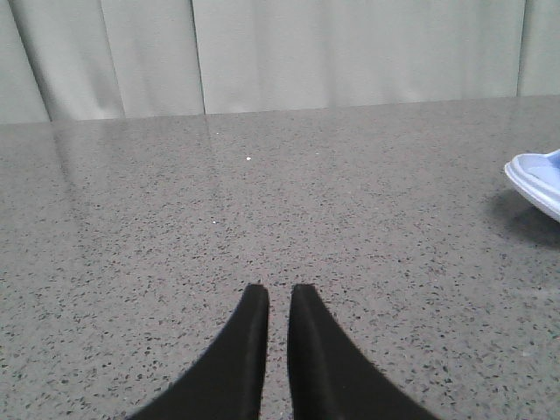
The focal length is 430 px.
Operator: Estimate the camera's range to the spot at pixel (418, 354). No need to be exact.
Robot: In this image, the depth of the spot at pixel (418, 354) is roughly 0.20 metres.
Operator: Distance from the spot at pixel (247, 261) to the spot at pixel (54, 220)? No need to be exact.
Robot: Straight-line distance, the spot at pixel (54, 220) to the spot at pixel (247, 261): 0.18 metres.
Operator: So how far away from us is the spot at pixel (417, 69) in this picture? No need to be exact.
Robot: The camera sees the spot at pixel (417, 69) at a depth of 0.60 metres.
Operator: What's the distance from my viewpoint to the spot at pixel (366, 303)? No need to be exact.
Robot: The spot at pixel (366, 303) sits 0.24 metres from the camera.
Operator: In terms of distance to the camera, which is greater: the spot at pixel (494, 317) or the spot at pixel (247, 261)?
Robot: Comparing the spot at pixel (494, 317) with the spot at pixel (247, 261), the object at greater depth is the spot at pixel (247, 261).
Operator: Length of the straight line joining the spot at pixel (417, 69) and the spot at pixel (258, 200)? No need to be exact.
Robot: The vector from the spot at pixel (417, 69) to the spot at pixel (258, 200) has a length of 0.36 metres.
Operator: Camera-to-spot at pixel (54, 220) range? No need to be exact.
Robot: The range from the camera to the spot at pixel (54, 220) is 0.36 metres.
